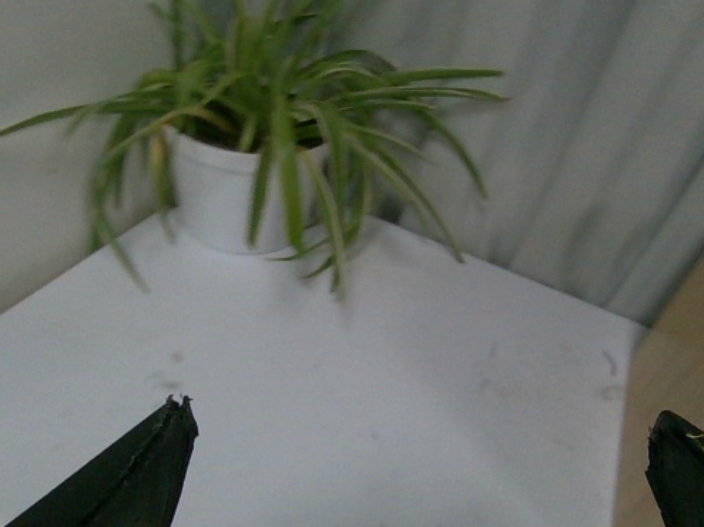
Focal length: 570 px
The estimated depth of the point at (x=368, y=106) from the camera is 58 cm.
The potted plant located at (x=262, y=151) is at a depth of 46 cm.
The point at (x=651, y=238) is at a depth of 58 cm.
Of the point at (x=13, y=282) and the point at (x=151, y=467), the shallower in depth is the point at (x=151, y=467).
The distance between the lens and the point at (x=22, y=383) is 44 cm.
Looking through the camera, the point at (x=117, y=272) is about 56 cm away.
